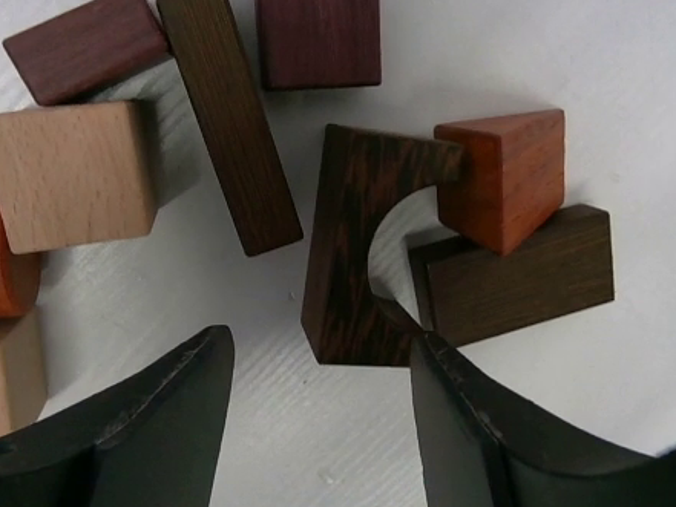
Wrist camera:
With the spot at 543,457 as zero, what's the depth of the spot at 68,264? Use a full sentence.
The extra depth of the spot at 68,264 over the spot at 543,457 is 90 mm.
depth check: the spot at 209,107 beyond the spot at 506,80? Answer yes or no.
No
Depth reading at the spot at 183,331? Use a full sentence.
Measured from the camera, the spot at 183,331 is 171 mm away.
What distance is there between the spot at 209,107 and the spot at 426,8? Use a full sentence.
The actual distance between the spot at 209,107 and the spot at 426,8 is close to 70 mm.
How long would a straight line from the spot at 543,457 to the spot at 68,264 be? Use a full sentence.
Measured in 3D, the distance from the spot at 543,457 to the spot at 68,264 is 133 mm.
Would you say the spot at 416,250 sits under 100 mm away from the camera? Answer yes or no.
No
